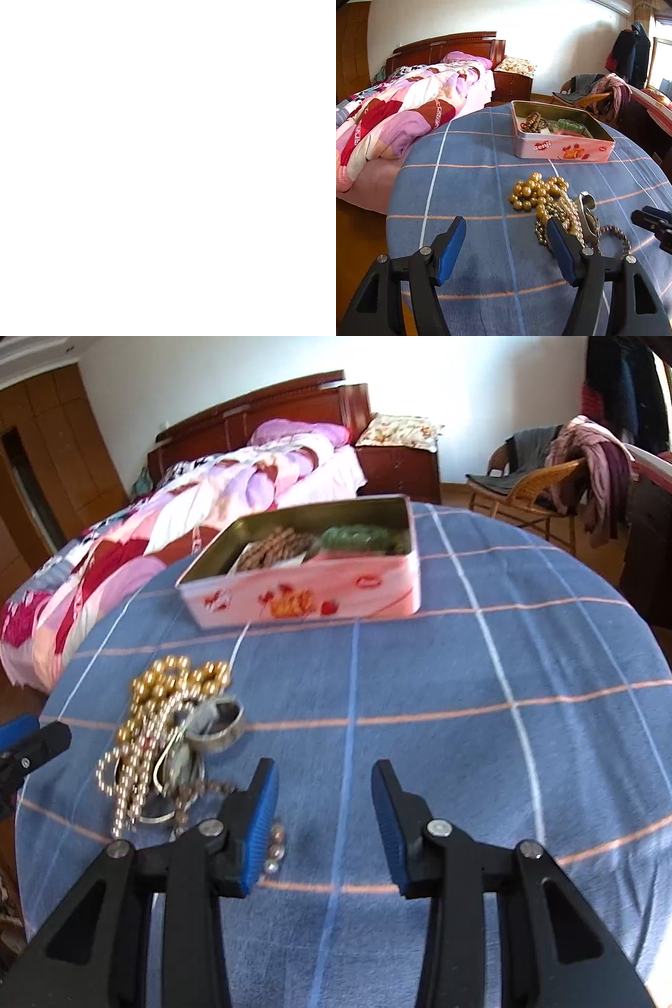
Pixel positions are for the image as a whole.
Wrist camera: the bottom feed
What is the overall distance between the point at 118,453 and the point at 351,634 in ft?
12.595

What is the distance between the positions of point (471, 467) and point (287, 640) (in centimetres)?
247.3

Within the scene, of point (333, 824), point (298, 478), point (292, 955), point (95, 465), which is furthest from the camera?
point (95, 465)

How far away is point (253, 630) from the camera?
246 millimetres

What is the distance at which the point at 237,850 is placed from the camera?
6.8 cm

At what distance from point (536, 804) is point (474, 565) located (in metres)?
0.211

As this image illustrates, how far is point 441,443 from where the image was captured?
1789 mm

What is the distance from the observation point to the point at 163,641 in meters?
0.266

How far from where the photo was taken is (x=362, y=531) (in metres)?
0.284

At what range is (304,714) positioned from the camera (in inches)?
7.16

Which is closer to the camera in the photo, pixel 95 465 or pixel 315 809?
pixel 315 809

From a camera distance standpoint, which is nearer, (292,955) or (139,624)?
(292,955)

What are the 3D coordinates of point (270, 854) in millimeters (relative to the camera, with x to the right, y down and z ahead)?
(-29, 83, 125)

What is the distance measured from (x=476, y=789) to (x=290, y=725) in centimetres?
10.7

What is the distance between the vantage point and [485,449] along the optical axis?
5.617ft

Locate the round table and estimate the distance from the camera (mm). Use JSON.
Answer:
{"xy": [537, 698], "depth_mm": 155}

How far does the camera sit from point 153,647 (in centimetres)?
26.3

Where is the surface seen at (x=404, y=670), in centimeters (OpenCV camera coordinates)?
(4.2, -0.1, 19.1)
